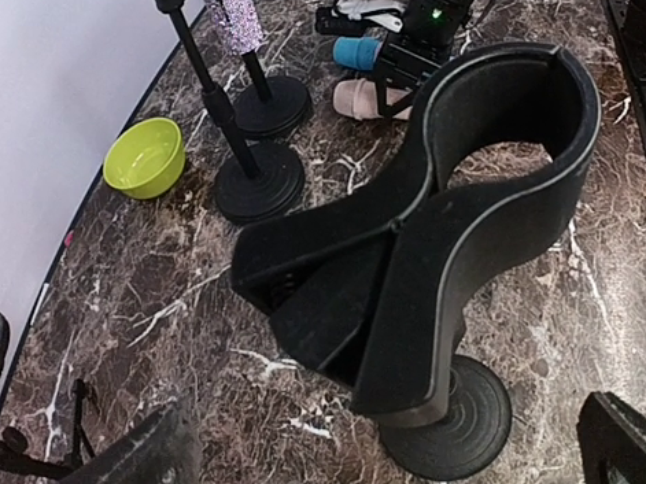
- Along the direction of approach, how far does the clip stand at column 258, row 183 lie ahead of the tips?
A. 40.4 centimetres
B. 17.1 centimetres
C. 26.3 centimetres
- A
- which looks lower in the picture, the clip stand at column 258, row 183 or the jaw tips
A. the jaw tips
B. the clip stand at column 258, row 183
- A
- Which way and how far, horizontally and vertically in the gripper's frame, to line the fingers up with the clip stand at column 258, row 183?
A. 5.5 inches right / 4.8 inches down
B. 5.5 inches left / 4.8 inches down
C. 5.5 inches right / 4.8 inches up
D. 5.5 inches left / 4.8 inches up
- B
